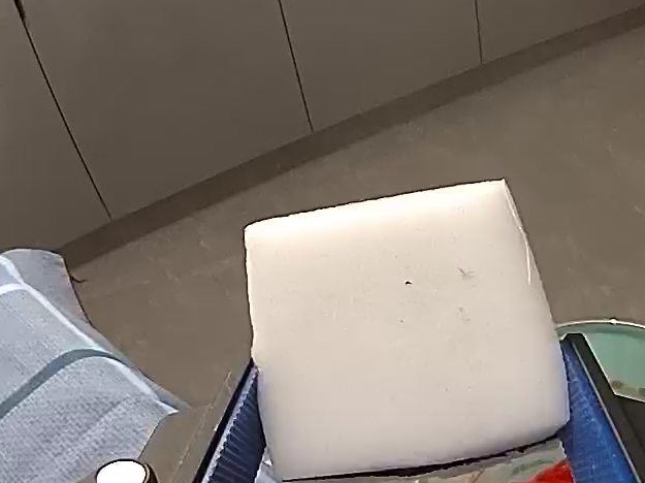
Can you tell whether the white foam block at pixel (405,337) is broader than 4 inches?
Nope
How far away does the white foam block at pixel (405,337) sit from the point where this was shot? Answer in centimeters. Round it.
Approx. 11 centimeters
